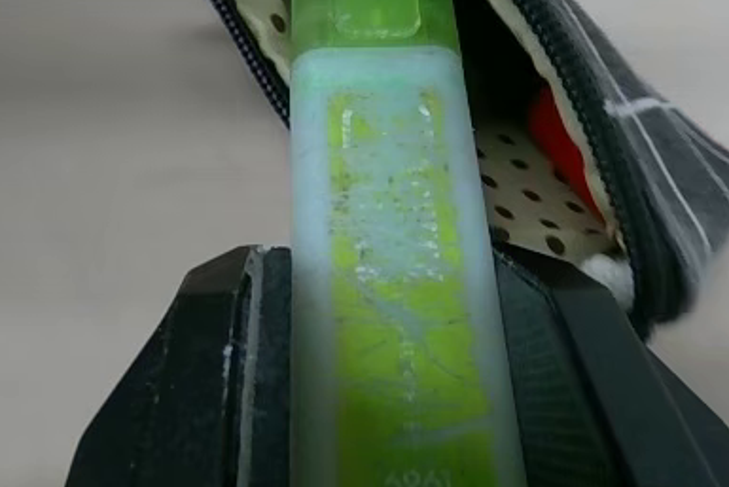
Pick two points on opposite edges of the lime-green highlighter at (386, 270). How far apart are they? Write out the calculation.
Physical size ≈ 2.3 cm
Endpoints: (292, 277), (492, 264)
Apparent size = sqrt((492 - 292)^2 + (277 - 264)^2) = 200 px
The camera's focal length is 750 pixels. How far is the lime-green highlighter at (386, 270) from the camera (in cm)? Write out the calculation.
Distance = focal length * physical size / apparent size = 750 * 2.3 / 200 = 8.6 cm
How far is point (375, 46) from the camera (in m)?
0.10
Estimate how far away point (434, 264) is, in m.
0.08
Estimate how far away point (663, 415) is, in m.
0.06
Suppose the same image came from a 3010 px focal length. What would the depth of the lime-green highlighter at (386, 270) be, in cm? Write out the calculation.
Distance = focal length * physical size / apparent size = 3010 * 2.3 / 200 = 34.6 cm
